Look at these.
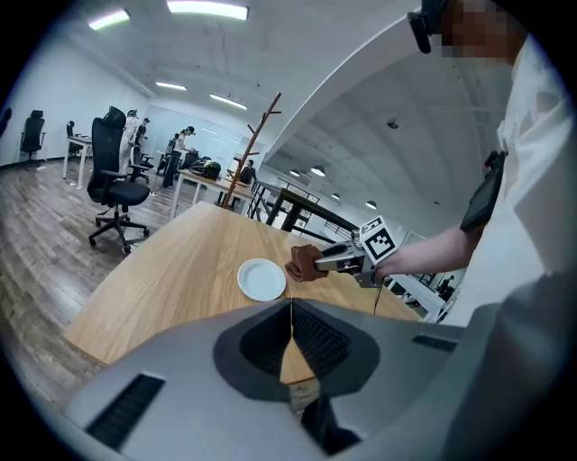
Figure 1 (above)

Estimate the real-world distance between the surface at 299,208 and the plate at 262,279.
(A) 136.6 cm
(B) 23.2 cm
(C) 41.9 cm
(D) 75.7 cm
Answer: D
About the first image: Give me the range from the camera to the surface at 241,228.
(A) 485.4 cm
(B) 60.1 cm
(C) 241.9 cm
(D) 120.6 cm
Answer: B
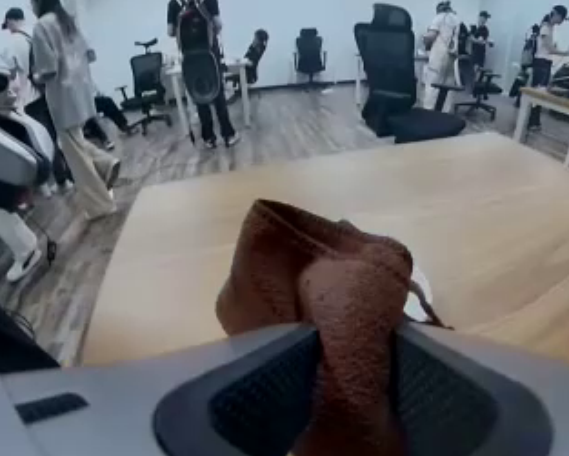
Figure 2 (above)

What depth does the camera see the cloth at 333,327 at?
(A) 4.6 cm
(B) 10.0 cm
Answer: B
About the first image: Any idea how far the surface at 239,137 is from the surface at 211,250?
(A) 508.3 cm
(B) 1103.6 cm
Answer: A
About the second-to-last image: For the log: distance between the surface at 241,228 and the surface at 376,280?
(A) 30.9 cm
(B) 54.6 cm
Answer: B
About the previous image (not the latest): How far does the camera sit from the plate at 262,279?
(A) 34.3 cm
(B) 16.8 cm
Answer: A
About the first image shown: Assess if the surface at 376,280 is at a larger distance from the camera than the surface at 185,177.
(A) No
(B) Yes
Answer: A
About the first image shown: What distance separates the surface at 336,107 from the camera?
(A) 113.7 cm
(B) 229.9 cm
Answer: B
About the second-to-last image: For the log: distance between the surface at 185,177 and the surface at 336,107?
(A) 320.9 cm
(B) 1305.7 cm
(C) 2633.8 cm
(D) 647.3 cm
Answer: A
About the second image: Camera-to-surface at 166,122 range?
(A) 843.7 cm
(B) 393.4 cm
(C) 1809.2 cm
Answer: B
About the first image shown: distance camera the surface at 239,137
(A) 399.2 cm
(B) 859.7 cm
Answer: A
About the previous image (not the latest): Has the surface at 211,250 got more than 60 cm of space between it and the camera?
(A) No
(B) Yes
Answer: A
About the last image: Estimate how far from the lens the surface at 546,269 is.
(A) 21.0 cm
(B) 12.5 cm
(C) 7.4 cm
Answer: A
